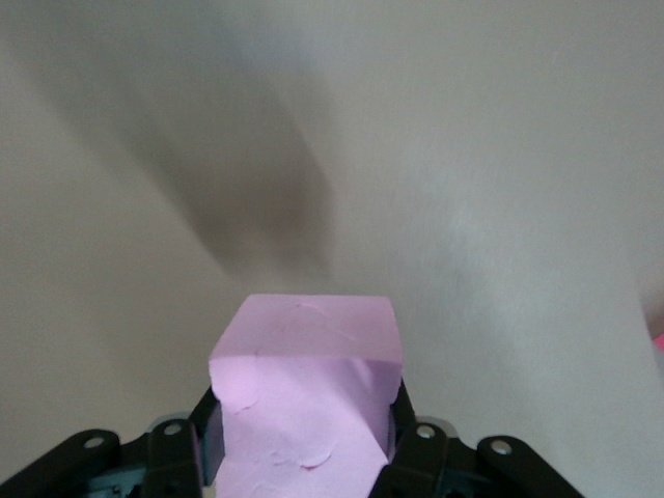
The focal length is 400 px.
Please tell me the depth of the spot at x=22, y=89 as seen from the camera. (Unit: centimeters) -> about 21.6 cm
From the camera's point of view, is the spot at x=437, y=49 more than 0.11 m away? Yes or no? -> yes
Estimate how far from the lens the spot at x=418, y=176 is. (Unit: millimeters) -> about 238 mm
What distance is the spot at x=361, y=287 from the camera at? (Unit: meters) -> about 0.270 m
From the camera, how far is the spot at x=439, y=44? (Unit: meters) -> about 0.208 m
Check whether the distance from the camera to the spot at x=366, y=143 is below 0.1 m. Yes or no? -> no
